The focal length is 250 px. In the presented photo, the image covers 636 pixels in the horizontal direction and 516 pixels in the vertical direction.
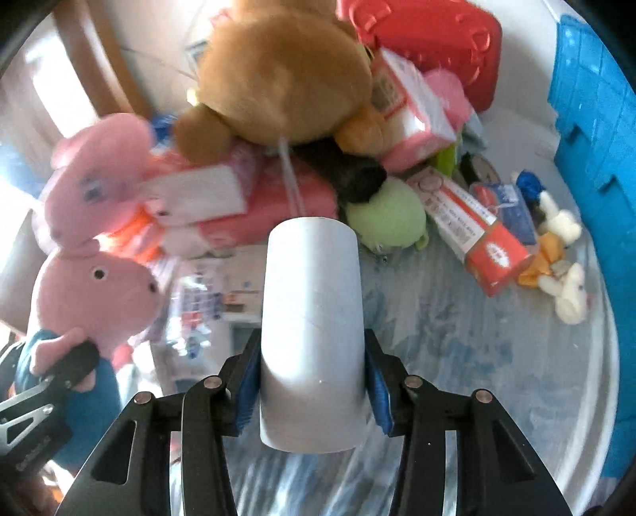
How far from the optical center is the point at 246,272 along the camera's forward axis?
0.178 m

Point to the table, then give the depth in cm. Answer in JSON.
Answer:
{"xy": [457, 357], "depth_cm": 15.0}

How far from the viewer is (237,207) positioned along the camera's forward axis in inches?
6.69

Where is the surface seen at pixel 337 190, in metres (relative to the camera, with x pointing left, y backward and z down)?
(-0.017, -0.173, -0.059)

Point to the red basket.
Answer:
(433, 44)

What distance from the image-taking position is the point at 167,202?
0.161m

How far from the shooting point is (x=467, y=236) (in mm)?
152

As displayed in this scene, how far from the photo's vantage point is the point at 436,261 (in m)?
0.190

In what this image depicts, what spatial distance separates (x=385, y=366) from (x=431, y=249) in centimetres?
14.2

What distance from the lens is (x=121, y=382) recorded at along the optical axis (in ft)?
0.557

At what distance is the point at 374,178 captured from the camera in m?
0.157

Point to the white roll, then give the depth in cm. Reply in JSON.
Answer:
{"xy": [312, 330], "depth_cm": 9.4}

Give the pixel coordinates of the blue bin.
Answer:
(596, 167)

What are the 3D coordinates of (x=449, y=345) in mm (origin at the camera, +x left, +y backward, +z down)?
(-101, -156, 56)

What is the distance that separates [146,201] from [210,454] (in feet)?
0.612

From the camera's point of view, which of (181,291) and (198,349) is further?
(181,291)

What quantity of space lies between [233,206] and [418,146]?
0.141 m

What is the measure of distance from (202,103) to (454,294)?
0.228 metres

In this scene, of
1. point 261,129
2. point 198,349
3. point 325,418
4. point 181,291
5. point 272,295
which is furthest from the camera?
point 181,291

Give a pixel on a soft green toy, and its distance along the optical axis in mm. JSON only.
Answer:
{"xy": [388, 218], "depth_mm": 172}

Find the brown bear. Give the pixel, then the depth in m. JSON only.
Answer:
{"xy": [286, 76], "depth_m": 0.100}

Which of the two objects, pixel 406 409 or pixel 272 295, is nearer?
pixel 406 409

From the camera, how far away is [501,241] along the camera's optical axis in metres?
0.133
